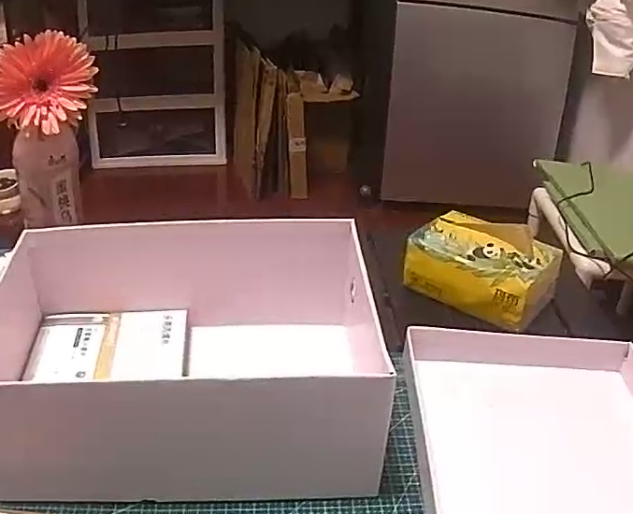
- the point at (x=579, y=2) depth estimate: 1.66 meters
- the point at (x=158, y=107) depth estimate: 2.20 meters
- the point at (x=110, y=474) depth estimate: 0.44 meters
- the point at (x=396, y=283) depth estimate: 0.73 meters
- the point at (x=34, y=114) depth estimate: 0.56 meters
- the point at (x=133, y=135) depth estimate: 2.24 meters
- depth at the point at (x=563, y=195): 1.39 meters
